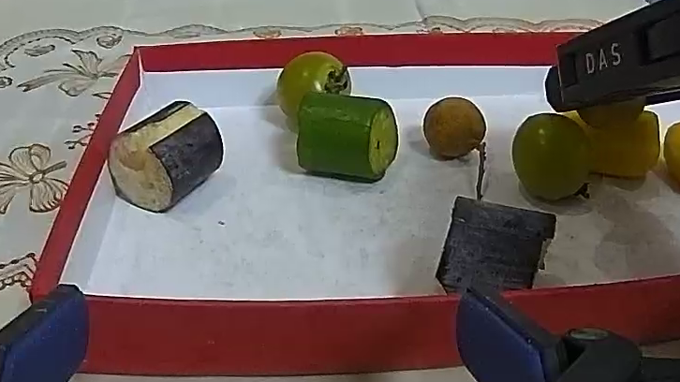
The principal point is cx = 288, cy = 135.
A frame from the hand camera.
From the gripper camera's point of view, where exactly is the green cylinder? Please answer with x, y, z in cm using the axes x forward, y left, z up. (27.4, -2.8, -0.4)
